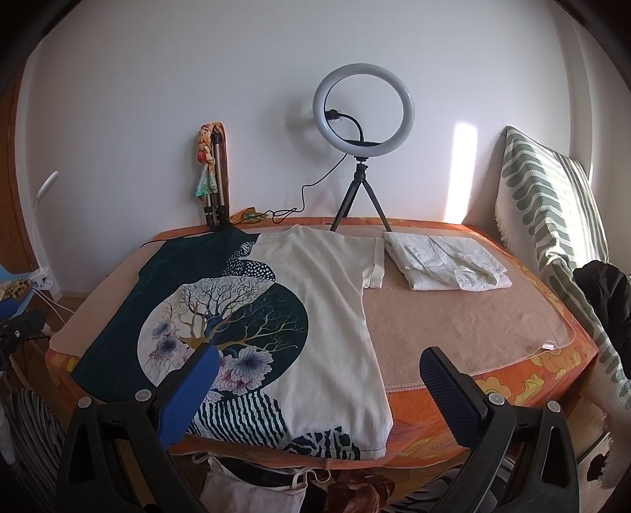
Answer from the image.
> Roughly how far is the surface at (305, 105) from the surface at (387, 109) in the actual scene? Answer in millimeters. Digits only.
240
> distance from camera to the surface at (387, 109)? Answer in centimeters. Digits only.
56.9
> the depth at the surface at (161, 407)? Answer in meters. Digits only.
0.057
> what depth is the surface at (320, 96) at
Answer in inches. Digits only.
18.6
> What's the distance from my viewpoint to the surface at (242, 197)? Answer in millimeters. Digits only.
724
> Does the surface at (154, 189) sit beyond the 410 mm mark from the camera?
Yes
